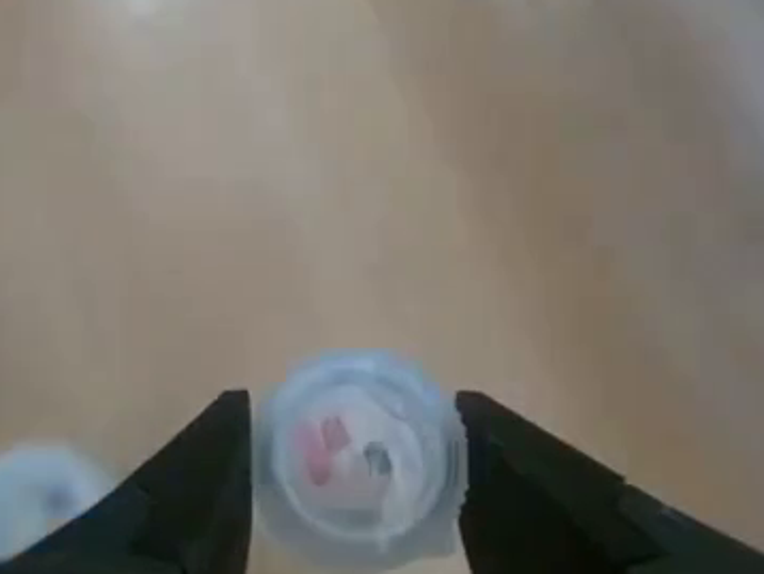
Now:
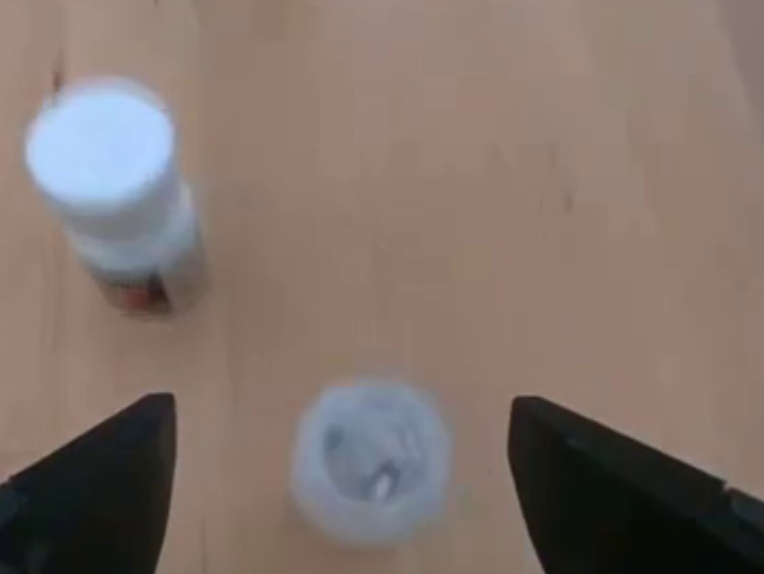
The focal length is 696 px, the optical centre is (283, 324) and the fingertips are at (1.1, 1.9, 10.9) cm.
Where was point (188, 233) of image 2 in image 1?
out of view
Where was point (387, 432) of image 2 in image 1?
[24, 498]
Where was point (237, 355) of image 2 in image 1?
out of view
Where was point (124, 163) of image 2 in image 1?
out of view
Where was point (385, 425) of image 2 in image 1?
[22, 493]
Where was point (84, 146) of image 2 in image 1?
out of view
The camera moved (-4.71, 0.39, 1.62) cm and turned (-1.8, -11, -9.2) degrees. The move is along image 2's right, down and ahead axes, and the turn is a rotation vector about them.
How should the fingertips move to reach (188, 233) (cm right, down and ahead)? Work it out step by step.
Same point in image 1: out of view, so can't triangulate
Depth ≈ 18.0 cm
Right of the camera = (x − centre x) × depth / focal length = (188 − 283) × 18.0 / 696 = -2.5 cm
Down from the camera = (y − centre y) × depth / focal length = (233 − 324) × 18.0 / 696 = -2.4 cm
Offset = (right, down, depth) − fingertips = (-2.5, -2.4, 18.0) − (1.1, 1.9, 10.9) = (-3.6, -4.3, 7.1) cm
Between the fingers? no
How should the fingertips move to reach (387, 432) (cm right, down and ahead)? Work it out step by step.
Same point in image 1: (24, 498)
Lens distortion: small
Without the rotation = (24, 498) rotated by (1.8, 11, 9.2) degrees = (147, 436)
Parallax in x = 147 − 387 = -240 px
Pixels from centre = 147 − 283 = -136 px
Depth = (focal length × move right − pixels from centre × move ahead) / parallax = (696 × (-4.71) − (-136) × 1.62) / (-240) = (-3278.16 − (-220.32)) / (-240) = -3057.84 / (-240) = 12.7 cm
Right of the camera = (x − centre x) × depth / focal length = (387 − 283) × 12.7 / 696 = 1.9 cm
Down from the camera = (y − centre y) × depth / focal length = (432 − 324) × 12.7 / 696 = 2.0 cm
Offset = (right, down, depth) − fingertips = (1.9, 2.0, 12.7) − (1.1, 1.9, 10.9) = (0.8, 0.1, 1.8) cm
Between the fingers? no
